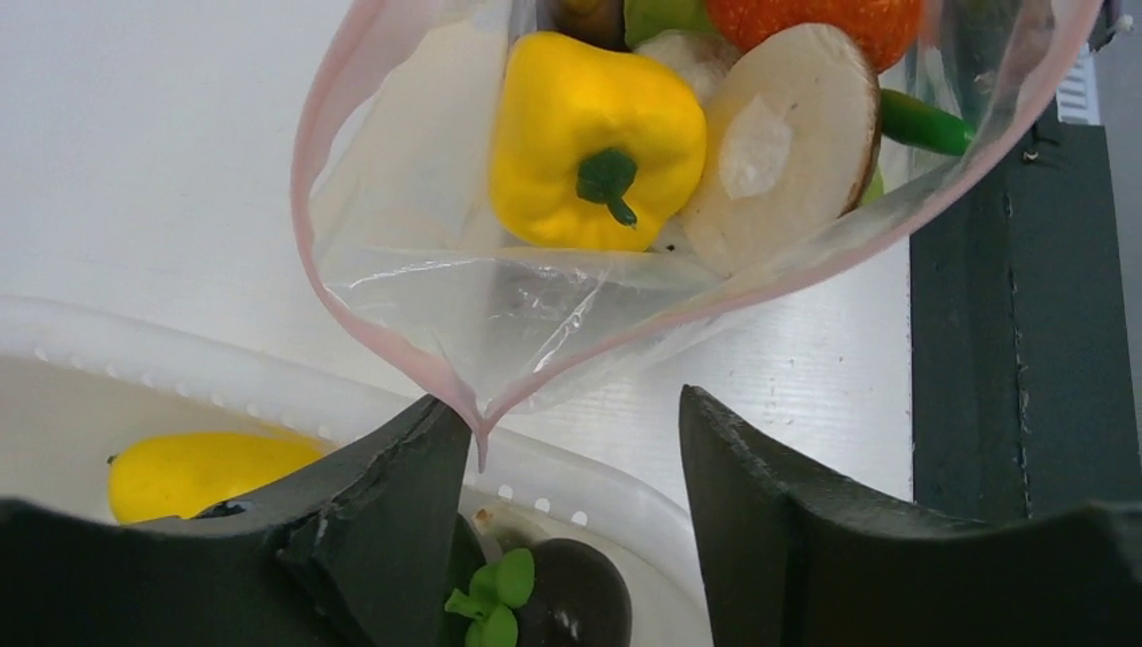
1. What's the grasp width for the glossy yellow toy pepper at [601, 121]? In millimetres, please. Number only.
71
2. Report the depth value at the glossy yellow toy pepper at [601, 121]. In millimetres, please. Number only.
177
